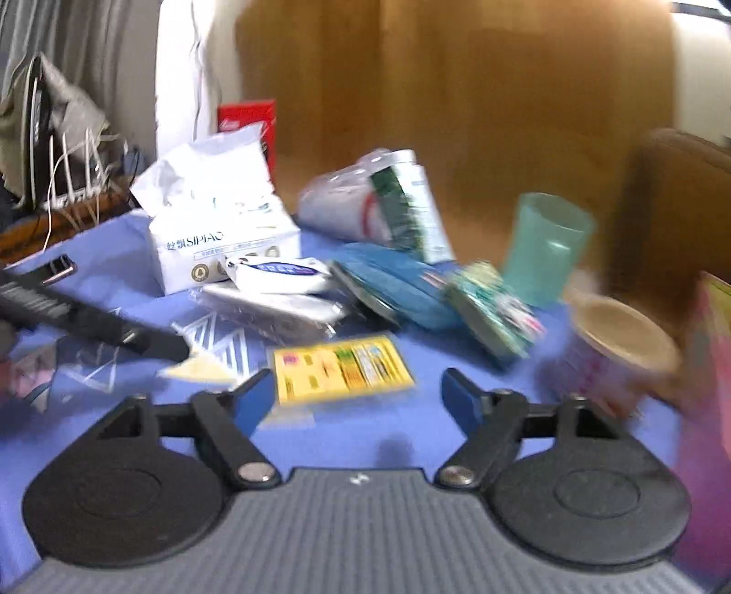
I need to know which is nearer the camera, pixel 597,312 or pixel 445,212.
Pixel 597,312.
I want to know how far pixel 441,408 is from the camera.
18.8 centimeters.
Find the distance between pixel 379,13 and the camera.
38.9 centimeters.
Pixel 112,70 to pixel 597,312, how far?
121.0 centimeters.
What's the length of the vector from pixel 139,87 to pixel 445,212?
76.8 centimeters.
Please determine how far apart pixel 379,13 and pixel 441,408 are.
53.9 centimeters.
Which is more close to camera, pixel 608,403 or pixel 112,70?
Pixel 608,403.
How far away does pixel 139,87 sit from the point where this was shot?
58.0 centimeters.
